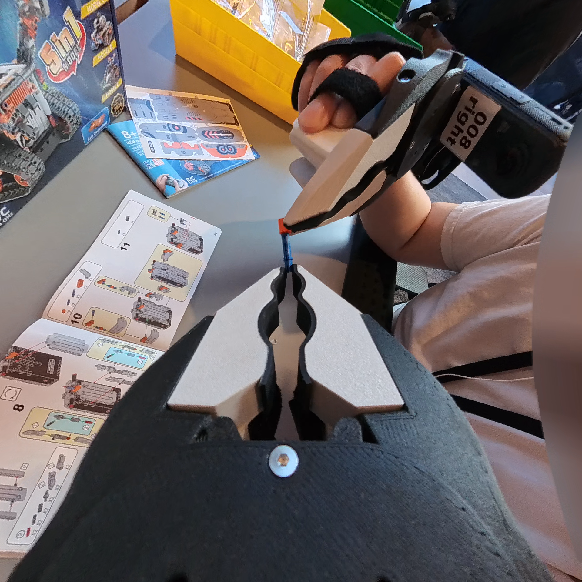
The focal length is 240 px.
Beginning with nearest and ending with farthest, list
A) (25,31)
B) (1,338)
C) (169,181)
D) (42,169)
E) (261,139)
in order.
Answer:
(25,31), (1,338), (42,169), (169,181), (261,139)

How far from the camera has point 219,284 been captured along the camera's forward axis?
0.336 metres

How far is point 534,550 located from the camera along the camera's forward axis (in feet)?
0.656

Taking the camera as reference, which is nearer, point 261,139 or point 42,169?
point 42,169

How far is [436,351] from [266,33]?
1.935 feet

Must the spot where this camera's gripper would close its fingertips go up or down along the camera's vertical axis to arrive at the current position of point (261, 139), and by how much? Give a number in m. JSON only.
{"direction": "up", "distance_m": 0.263}

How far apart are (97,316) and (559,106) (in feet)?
4.942

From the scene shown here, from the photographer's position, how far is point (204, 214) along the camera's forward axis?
0.358 meters

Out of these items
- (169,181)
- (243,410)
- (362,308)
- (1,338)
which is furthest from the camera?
(362,308)

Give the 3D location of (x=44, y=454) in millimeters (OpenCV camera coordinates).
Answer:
(-223, 148, 221)

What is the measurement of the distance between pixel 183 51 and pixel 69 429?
572 mm

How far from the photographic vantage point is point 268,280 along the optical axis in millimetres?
118

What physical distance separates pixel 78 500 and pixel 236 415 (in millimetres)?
34

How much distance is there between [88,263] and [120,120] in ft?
0.731

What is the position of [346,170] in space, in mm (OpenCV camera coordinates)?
(31, -67, 136)

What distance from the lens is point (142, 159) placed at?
33.8cm

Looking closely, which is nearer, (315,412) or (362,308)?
(315,412)

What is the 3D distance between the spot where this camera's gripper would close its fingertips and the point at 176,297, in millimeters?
208

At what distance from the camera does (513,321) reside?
262 mm

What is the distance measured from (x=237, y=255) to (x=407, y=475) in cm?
34.0

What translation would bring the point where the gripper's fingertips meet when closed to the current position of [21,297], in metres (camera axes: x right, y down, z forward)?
(-0.275, 0.021, 0.096)

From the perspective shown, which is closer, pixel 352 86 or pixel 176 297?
pixel 352 86

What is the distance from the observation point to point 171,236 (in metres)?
0.328

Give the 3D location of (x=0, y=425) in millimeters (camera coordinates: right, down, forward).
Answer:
(-253, 117, 213)

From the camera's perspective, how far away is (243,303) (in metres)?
0.102

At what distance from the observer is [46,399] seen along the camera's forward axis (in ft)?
0.741

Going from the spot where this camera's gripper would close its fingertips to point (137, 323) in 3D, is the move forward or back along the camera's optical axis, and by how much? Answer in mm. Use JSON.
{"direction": "forward", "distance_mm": 123}
